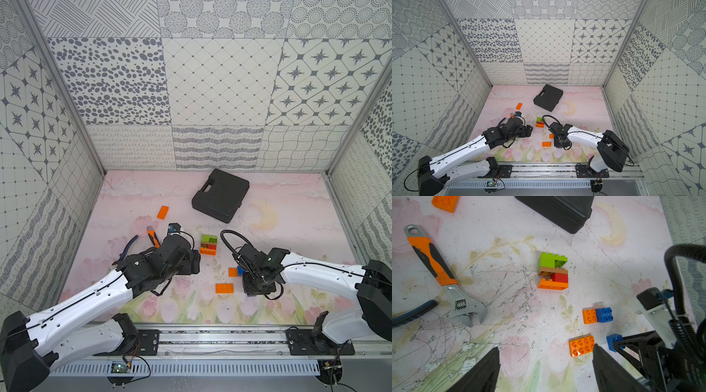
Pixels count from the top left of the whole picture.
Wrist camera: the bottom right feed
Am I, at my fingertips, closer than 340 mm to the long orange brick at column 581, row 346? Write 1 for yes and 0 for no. 1
